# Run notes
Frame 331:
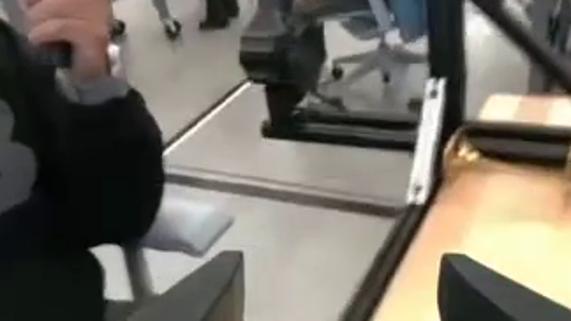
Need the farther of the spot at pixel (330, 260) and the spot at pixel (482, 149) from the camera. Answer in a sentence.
The spot at pixel (330, 260) is the more distant one.
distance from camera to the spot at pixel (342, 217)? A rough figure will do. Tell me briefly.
Roughly 7 ft.
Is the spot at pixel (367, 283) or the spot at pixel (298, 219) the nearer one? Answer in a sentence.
The spot at pixel (367, 283) is nearer.
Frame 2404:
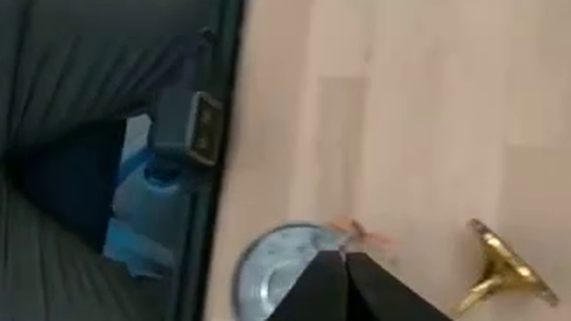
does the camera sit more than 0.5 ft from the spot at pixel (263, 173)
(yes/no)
Yes
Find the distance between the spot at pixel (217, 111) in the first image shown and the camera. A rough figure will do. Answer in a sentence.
The spot at pixel (217, 111) in the first image shown sits about 10 ft away.
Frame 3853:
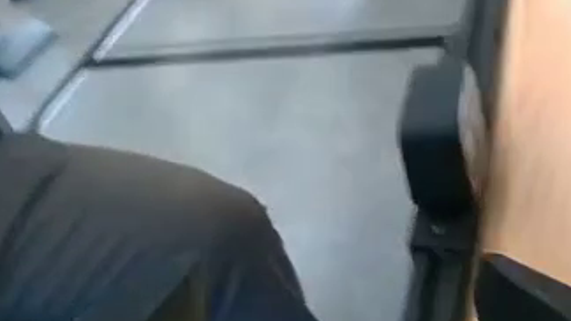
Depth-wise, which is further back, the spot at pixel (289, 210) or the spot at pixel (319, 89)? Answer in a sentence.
That's the spot at pixel (319, 89).
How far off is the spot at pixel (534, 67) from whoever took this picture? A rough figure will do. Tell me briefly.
Roughly 1 ft from the viewpoint.
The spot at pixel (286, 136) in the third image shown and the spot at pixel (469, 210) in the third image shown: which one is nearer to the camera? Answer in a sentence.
It looks like the spot at pixel (469, 210) in the third image shown is nearer.
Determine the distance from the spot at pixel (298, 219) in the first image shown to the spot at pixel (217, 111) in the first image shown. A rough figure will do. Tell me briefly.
Roughly 4 ft.
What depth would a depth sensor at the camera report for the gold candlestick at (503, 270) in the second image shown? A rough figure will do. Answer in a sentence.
I'd estimate 1 ft.
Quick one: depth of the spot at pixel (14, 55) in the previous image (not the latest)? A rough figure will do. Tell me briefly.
Approximately 2 ft.
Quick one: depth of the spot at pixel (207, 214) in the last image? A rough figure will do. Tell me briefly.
Roughly 2 ft.
